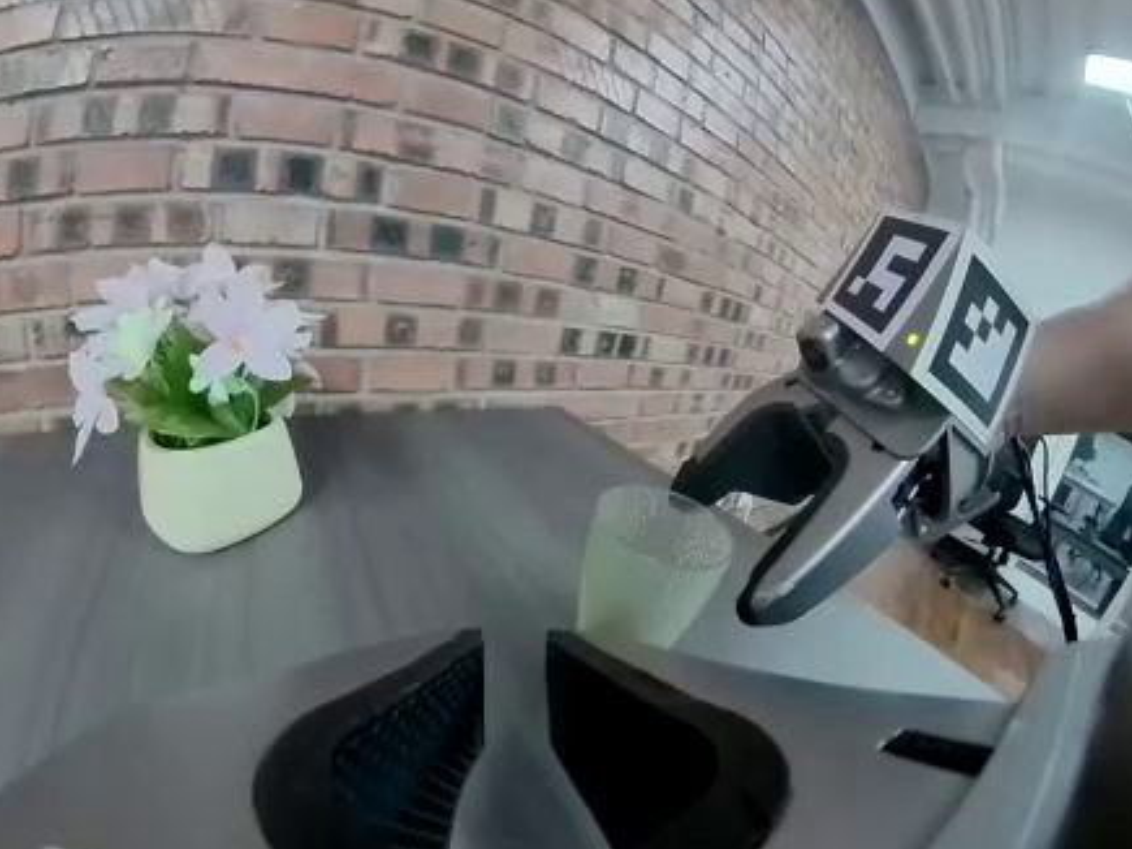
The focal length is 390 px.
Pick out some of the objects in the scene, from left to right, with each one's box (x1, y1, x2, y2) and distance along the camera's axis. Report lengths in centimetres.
white flower pot: [138, 419, 302, 555]; 23.3 cm
translucent green cup: [578, 484, 731, 648]; 17.7 cm

